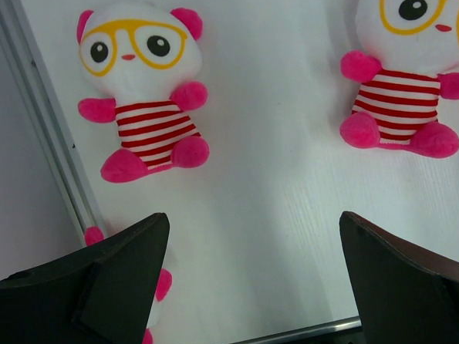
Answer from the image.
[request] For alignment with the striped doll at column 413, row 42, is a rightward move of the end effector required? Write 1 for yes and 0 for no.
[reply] 1
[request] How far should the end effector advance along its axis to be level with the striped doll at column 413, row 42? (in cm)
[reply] 20.0 centimeters
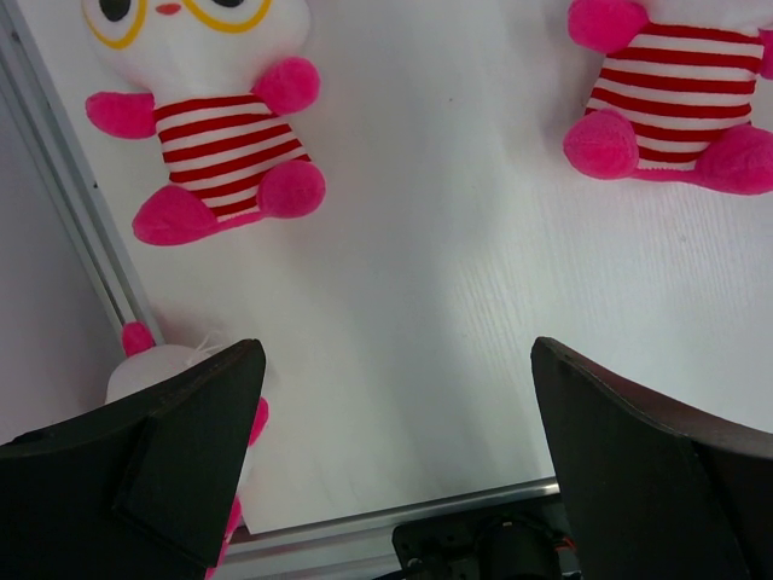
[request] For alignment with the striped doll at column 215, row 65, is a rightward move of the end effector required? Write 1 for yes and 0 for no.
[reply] 0
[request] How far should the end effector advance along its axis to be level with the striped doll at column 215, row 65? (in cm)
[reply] 17.9 centimeters
